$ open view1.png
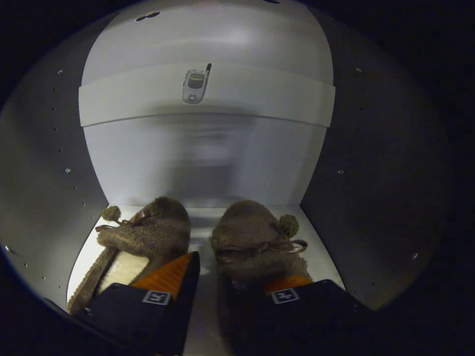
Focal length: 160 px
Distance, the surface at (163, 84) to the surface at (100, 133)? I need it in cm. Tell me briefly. About 12.5 centimetres apart.
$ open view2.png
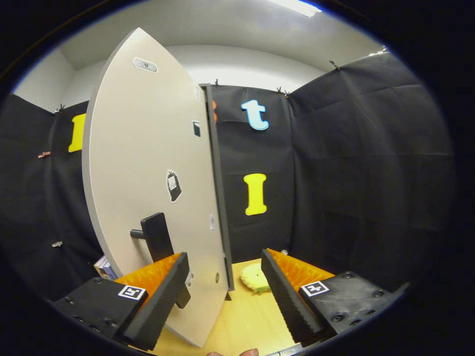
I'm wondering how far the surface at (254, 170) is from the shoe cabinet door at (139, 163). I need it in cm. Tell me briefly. Around 107.9 centimetres.
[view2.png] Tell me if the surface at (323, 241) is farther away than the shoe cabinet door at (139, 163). yes
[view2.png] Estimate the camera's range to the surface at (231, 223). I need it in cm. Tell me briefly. 118.9 centimetres.
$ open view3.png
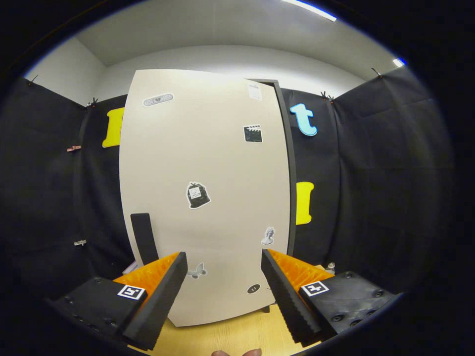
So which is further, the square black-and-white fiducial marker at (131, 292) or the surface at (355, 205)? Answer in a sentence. The surface at (355, 205) is further away.
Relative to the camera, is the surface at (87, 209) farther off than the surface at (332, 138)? no
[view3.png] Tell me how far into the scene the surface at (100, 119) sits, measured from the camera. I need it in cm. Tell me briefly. About 70.7 centimetres.
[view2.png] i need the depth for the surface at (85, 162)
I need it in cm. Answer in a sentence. I'd say 9.3 centimetres.
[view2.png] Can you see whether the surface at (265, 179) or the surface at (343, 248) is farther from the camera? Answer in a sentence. That would be the surface at (265, 179).
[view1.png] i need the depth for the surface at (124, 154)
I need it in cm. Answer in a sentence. That's 19.7 centimetres.
